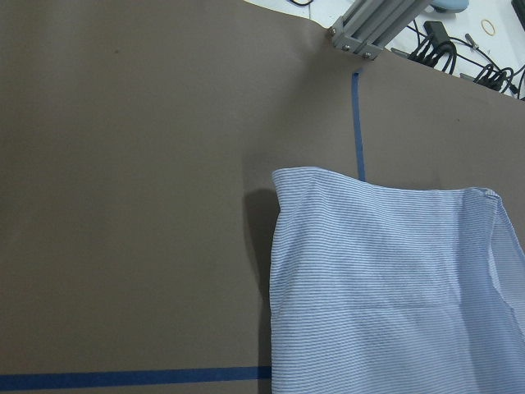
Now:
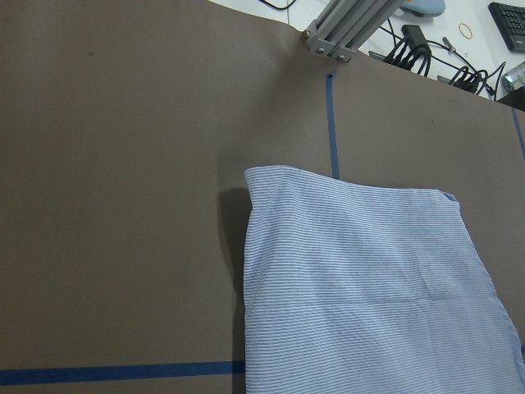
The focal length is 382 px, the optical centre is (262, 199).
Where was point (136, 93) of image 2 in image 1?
[162, 91]
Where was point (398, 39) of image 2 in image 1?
[422, 37]
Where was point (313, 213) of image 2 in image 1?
[342, 216]
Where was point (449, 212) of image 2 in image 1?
[477, 214]
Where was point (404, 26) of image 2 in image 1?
[427, 22]
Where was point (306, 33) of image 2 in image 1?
[332, 30]
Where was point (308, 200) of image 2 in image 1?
[337, 203]
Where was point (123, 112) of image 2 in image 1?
[149, 110]
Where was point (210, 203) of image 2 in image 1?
[236, 204]
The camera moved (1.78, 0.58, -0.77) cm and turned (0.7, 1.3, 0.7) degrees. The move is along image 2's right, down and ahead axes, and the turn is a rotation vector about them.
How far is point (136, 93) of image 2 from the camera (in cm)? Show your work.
Same point in image 1: (162, 91)
Lens distortion: small
Corrected for the turn = (162, 91) rotated by (-0.7, -1.3, -0.7) degrees = (152, 97)
Parallax in x = 152 - 136 = 16 px
Pixels from centre = 152 - 262 = -110 px
Depth = (focal length · move right - pixels from centre · move ahead) / parallax = (382 · 1.78 - (-110) · (-0.77)) / 16 = (679.96 - 84.7) / 16 = 595.26 / 16 = 37.2 cm
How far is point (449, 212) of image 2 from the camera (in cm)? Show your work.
Same point in image 1: (477, 214)
Lens distortion: small
Corrected for the turn = (477, 214) rotated by (-0.7, -1.3, -0.7) degrees = (466, 216)
Parallax in x = 466 - 449 = 17 px
Pixels from centre = 466 - 262 = 204 px
Depth = (focal length · move right - pixels from centre · move ahead) / parallax = (382 · 1.78 - 204 · (-0.77)) / 17 = (679.96 - (-157.08)) / 17 = 837.04 / 17 = 49.2 cm
